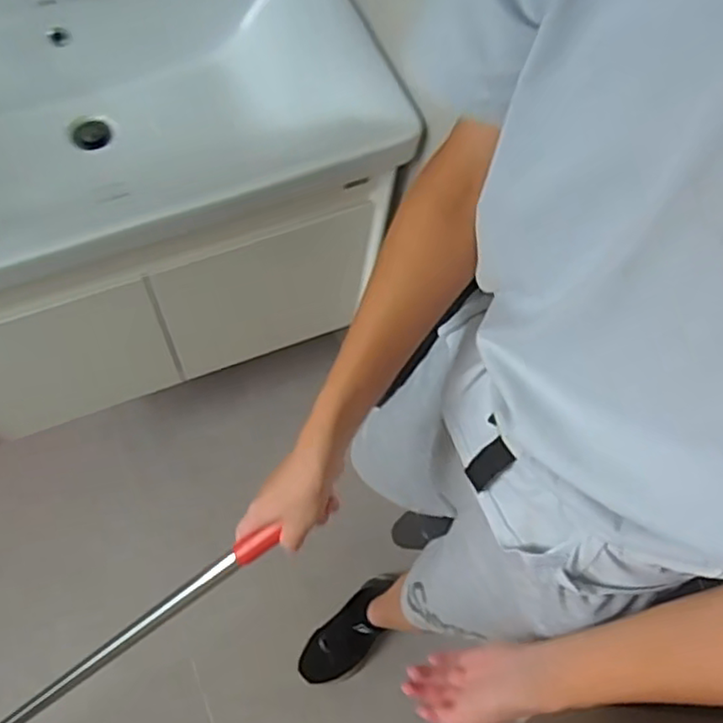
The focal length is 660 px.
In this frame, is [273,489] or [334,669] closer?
[273,489]

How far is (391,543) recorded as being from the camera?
1.426 meters

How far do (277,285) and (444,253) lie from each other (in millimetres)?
726

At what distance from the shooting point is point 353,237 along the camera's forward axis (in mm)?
1196

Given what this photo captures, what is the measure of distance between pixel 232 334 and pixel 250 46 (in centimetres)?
46.6

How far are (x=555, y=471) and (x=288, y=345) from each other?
0.932 meters

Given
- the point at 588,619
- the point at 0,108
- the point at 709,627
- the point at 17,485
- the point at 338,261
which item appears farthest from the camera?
the point at 17,485

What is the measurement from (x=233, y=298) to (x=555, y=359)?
2.869ft

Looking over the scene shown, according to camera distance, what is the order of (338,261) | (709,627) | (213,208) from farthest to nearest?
(338,261), (213,208), (709,627)

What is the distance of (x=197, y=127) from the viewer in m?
1.021

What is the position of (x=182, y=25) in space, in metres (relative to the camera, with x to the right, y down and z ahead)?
(-0.261, -0.473, 0.982)

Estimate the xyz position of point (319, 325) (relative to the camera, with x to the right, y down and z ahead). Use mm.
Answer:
(-89, -65, 1303)

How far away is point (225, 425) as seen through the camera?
1410 millimetres

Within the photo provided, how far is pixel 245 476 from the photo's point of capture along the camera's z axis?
143.8 centimetres

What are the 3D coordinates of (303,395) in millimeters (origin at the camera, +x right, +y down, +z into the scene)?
(-134, 80, 1458)

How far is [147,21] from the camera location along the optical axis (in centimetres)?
96.5

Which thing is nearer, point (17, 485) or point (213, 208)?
point (213, 208)

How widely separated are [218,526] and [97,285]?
2.264ft

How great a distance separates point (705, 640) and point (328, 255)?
87.9 cm

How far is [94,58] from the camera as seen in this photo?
967 mm

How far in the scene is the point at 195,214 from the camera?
0.821 metres

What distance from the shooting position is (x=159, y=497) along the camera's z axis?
4.494 feet

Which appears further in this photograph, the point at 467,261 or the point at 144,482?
the point at 144,482
